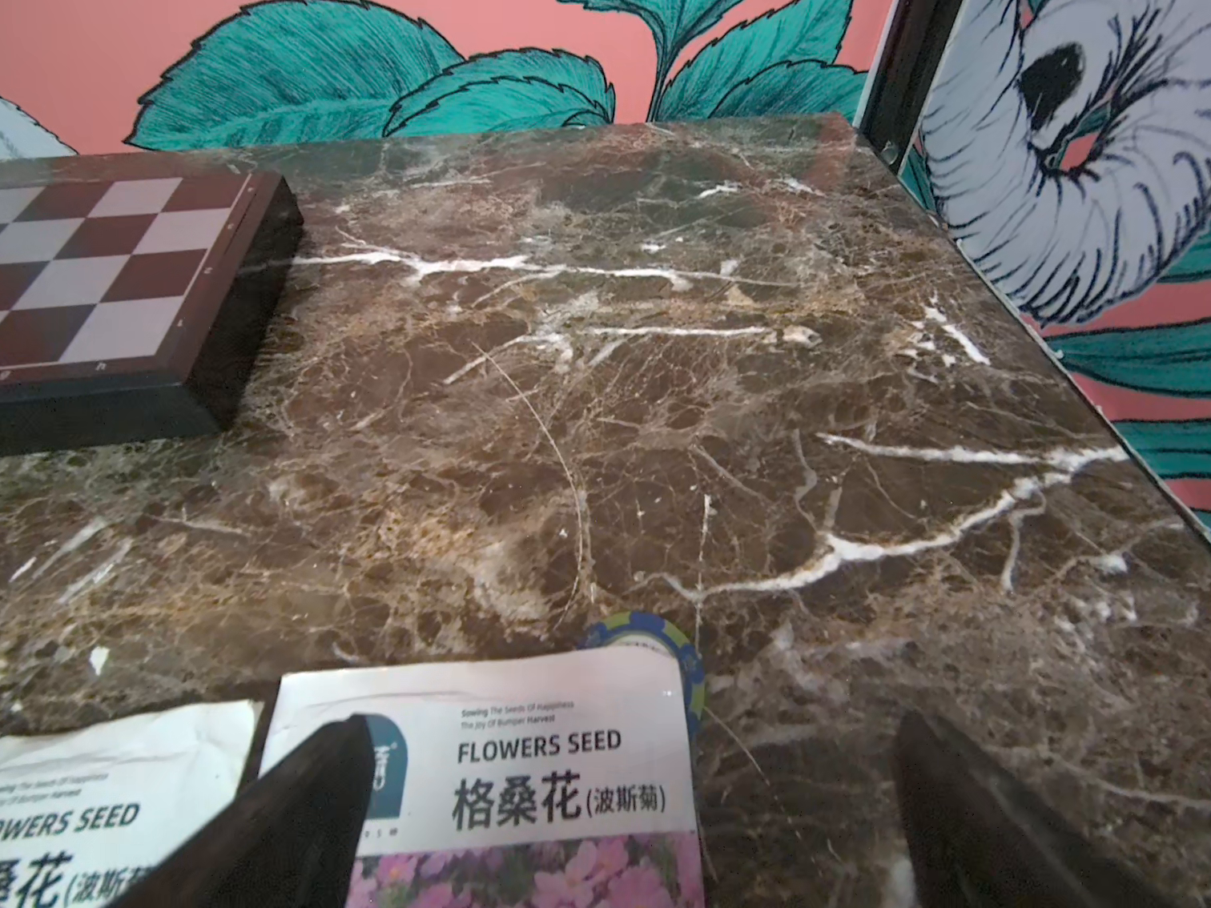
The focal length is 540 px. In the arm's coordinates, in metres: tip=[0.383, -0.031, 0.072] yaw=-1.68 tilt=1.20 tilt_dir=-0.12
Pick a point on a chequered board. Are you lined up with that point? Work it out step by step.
Chequered board: at (19, 282)
Going straight down, the gripper lands at: (621, 813)
Offset right in the image: about -0.246 m
Offset up in the image: about 0.163 m
Image right, in the arm's axes = (cos(yaw), sin(yaw)) = (cos(-1.68), sin(-1.68)) = (-0.109, -0.994)
Image up, in the arm's axes = (-sin(yaw), cos(yaw)) = (0.994, -0.109)
Move = offset right * image right + offset up * image up = -0.246 * (-0.109, -0.994) + 0.163 * (0.994, -0.109) = (0.189, 0.227) m
New position = tip + move = (0.383, -0.031) + (0.189, 0.227) = (0.572, 0.196) m
Distance to move = sqrt(0.189^2 + 0.227^2) = 0.295 m
Lined up (within 0.02 m)? 0.295 >= 0.02, so no
